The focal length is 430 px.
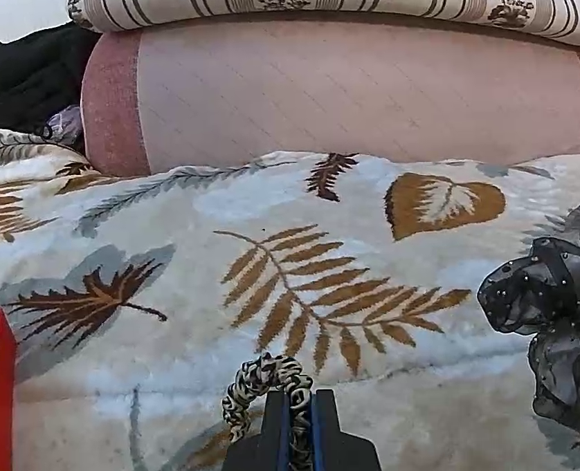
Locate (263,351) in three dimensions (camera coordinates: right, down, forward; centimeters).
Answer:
(-1.5, 6.4, 23.2)

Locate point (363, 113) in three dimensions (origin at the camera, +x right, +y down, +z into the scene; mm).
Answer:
(88, -150, 498)

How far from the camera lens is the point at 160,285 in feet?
0.927

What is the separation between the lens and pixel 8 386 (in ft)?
0.632

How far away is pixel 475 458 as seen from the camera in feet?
0.546

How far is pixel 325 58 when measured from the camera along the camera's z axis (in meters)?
0.479

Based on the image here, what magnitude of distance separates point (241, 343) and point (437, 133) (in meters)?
0.394

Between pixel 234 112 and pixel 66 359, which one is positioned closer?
pixel 66 359

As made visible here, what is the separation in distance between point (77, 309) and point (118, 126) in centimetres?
31.0

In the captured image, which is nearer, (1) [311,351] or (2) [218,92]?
(1) [311,351]

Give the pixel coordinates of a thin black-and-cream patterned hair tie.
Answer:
(259, 384)

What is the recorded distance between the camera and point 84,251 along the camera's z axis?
32.8cm

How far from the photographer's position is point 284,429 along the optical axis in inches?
3.78

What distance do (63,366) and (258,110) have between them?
0.371 metres

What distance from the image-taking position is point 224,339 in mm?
239

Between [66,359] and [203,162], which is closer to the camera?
[66,359]

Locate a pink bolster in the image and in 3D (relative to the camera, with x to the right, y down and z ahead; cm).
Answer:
[346,93], at (6.6, -17.2, 49.1)

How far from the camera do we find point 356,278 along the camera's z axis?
28.5 cm

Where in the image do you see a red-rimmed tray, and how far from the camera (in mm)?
(3, 384), 187 mm

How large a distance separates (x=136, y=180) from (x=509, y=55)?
1.645ft
